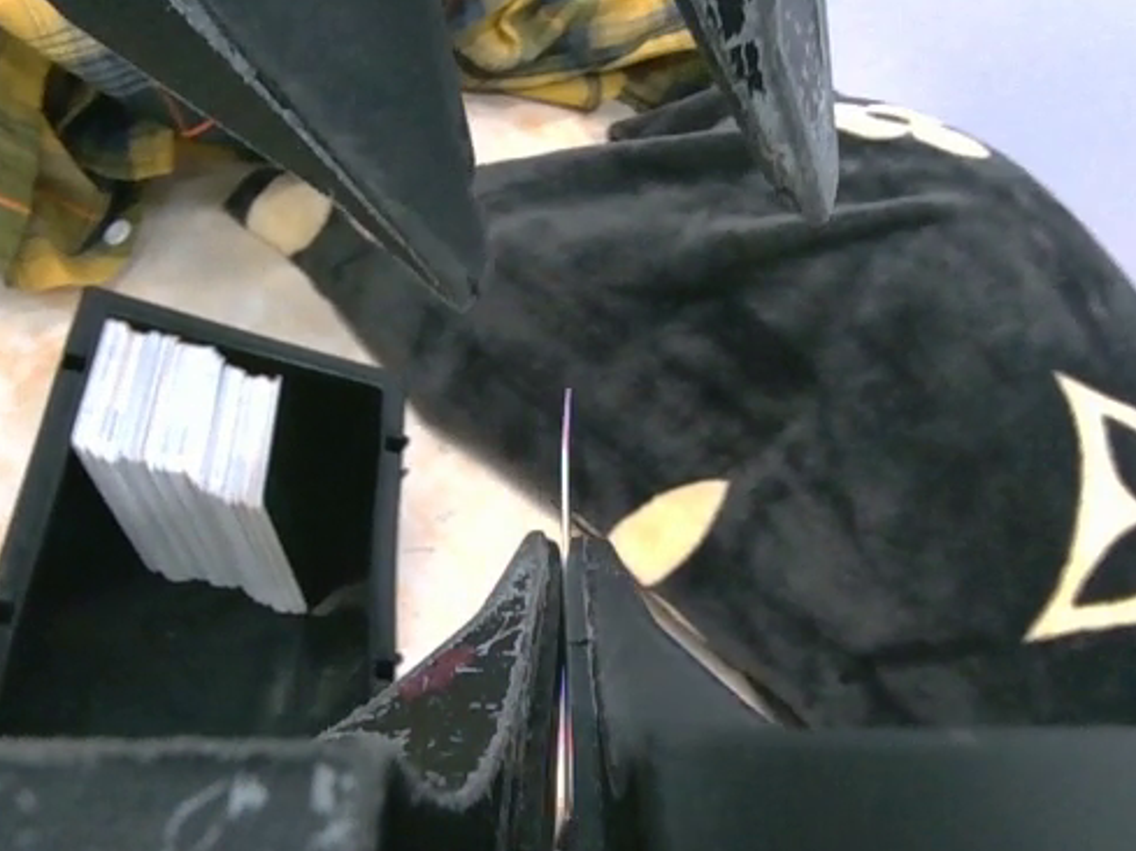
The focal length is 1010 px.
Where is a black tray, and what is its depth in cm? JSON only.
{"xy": [114, 652], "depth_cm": 35.5}
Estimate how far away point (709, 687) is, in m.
0.089
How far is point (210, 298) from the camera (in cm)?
46.6
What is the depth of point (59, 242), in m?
0.427
